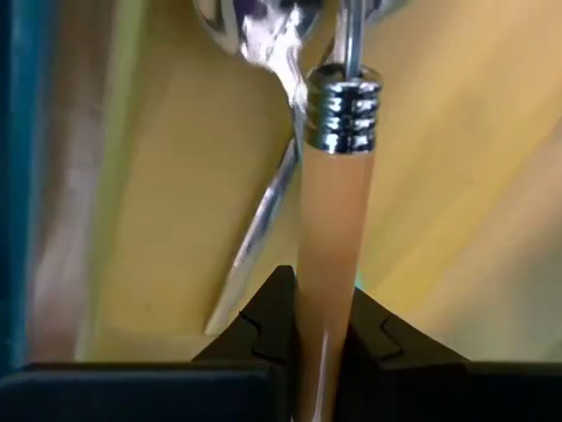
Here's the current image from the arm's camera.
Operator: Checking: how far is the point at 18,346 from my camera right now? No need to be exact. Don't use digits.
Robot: Fourteen centimetres.
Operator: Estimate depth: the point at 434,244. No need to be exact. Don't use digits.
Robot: Nineteen centimetres.
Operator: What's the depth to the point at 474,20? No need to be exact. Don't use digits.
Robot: Twelve centimetres.
